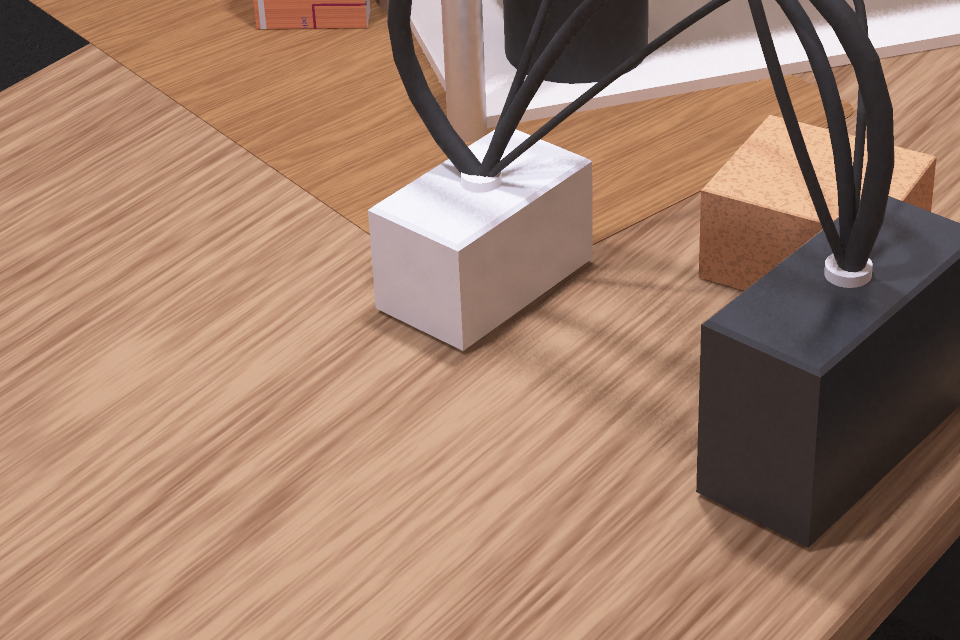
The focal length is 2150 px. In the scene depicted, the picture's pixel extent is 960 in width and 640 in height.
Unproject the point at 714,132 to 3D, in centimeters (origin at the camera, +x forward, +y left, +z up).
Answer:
(112.6, -12.3, 9.8)

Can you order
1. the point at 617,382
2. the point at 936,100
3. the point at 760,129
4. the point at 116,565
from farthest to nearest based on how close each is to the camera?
the point at 936,100 > the point at 760,129 > the point at 617,382 > the point at 116,565

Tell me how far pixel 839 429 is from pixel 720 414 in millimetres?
48

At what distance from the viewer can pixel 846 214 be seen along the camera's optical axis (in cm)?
84.3

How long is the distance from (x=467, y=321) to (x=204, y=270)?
0.15 metres

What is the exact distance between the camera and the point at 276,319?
3.299 feet

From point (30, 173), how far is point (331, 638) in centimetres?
39.1

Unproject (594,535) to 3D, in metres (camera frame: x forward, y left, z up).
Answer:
(0.875, -0.047, -0.088)

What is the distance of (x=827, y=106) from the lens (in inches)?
32.59

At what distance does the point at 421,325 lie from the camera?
0.99 m

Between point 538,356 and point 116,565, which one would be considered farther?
point 538,356

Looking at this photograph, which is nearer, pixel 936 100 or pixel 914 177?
pixel 914 177

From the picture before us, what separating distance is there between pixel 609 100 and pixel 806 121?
105 mm

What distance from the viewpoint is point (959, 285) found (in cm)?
88.1

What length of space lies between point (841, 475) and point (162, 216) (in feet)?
1.29

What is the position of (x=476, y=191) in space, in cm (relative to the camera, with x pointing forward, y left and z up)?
(97.8, 0.2, 5.8)

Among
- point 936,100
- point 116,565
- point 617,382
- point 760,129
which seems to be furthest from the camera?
point 936,100

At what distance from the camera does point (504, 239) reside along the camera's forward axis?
0.97 metres

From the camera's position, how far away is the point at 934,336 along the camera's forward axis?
2.890 ft

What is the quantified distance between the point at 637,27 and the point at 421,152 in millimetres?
140

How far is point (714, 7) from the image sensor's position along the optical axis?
880 millimetres

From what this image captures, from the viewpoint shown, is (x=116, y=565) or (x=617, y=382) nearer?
(x=116, y=565)

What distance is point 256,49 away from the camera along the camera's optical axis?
3.995 feet
